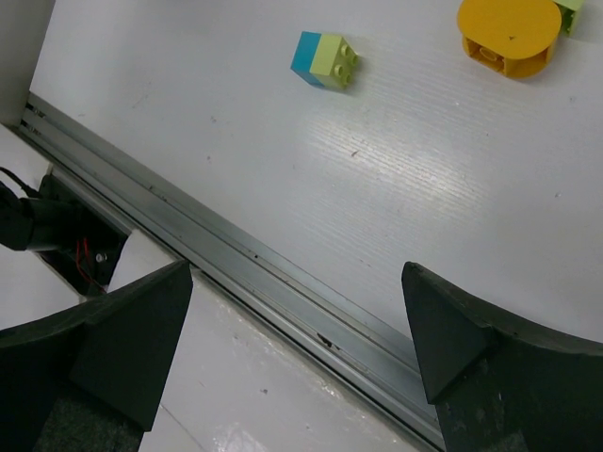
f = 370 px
Prompt: Suppose the round yellow lego @ (x=510, y=35) and the teal-and-green lego @ (x=325, y=60) switched positions. On which side of the round yellow lego @ (x=510, y=35) would the teal-and-green lego @ (x=325, y=60) then be, left or right?
Response: right

Prompt: If someone who confuses left with right were asked to point at the object on the left here, which would they point at, the teal-and-green lego @ (x=325, y=60) or the round yellow lego @ (x=510, y=35)?
Response: the round yellow lego

